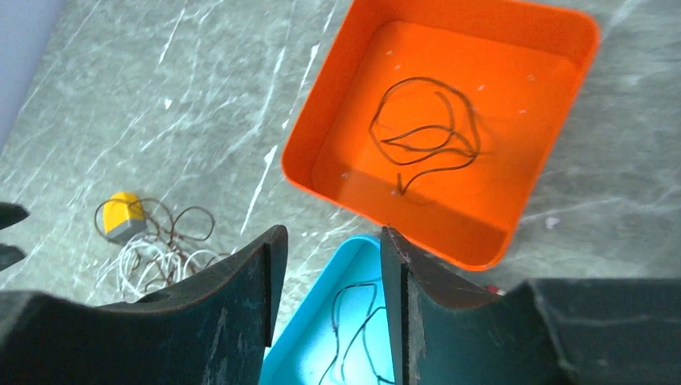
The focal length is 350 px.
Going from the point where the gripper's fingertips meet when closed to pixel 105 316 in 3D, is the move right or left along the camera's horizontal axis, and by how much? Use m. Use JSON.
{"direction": "left", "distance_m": 0.023}

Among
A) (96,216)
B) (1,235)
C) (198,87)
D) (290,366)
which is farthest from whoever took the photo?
(1,235)

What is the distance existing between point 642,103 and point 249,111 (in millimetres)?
351

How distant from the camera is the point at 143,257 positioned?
0.41 meters

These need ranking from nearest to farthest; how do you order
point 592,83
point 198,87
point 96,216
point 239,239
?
point 592,83 < point 239,239 < point 198,87 < point 96,216

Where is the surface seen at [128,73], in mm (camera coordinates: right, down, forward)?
(-301, -162, 476)

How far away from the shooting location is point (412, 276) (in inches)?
3.44

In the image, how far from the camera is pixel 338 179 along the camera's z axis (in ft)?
1.08

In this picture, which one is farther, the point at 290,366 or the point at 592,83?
the point at 290,366

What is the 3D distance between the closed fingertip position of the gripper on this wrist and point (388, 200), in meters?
0.16

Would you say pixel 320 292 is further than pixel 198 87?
No

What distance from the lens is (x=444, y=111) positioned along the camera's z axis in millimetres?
301

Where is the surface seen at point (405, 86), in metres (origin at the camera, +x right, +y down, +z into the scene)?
(0.054, -0.096, 0.318)

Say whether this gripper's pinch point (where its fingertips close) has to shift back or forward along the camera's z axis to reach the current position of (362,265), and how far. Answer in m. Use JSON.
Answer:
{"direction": "forward", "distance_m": 0.157}

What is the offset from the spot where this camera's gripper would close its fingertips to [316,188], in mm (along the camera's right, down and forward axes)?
(-24, -21, 187)

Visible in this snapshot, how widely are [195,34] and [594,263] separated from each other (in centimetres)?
48.5

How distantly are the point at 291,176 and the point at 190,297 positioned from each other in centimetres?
22.5

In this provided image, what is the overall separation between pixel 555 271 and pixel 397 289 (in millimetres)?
215

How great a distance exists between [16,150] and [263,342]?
68.0 cm

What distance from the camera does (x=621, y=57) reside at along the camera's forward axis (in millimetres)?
261

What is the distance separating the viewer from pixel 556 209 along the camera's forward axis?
26.0cm

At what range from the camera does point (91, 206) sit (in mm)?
459

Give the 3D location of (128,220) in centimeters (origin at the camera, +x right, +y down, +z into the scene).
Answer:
(-25.1, 3.4, 39.8)

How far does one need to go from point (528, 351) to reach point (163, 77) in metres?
0.51

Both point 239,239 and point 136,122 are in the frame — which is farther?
point 136,122

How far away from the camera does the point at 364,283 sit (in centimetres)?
30.2

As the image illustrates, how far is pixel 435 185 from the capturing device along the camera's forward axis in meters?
0.29
